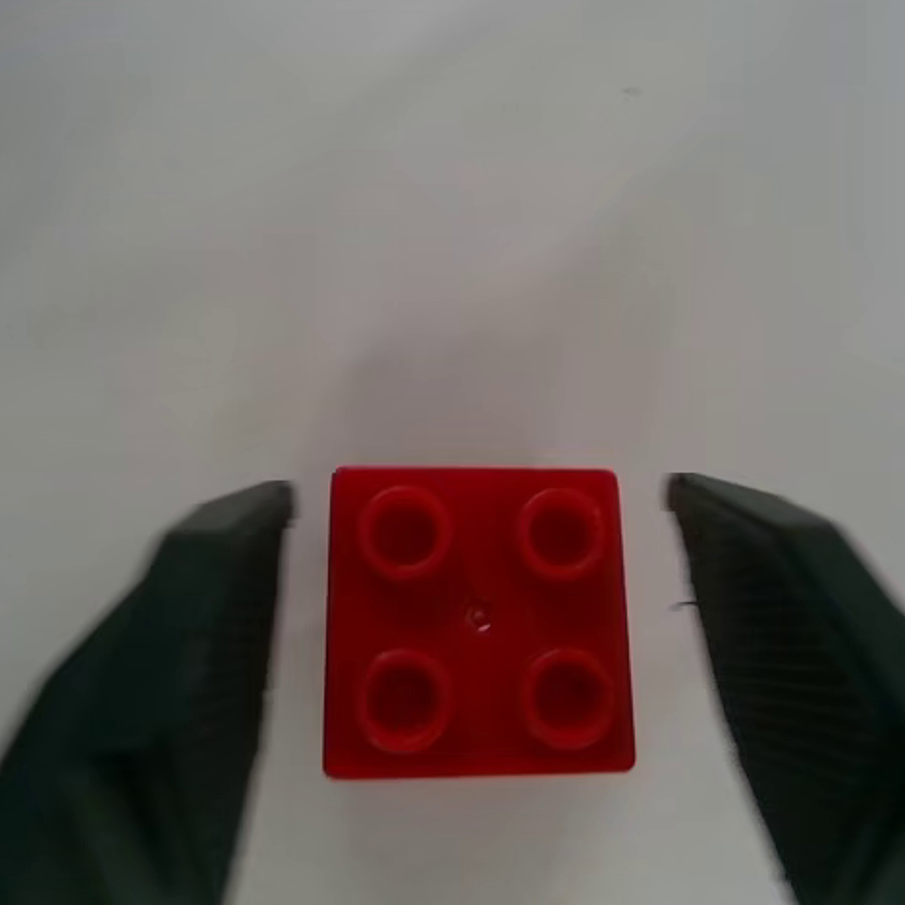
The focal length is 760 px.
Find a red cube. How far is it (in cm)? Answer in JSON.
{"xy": [479, 658], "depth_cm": 9.0}
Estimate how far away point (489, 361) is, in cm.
13.2
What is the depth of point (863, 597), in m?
0.07
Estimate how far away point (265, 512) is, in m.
0.10
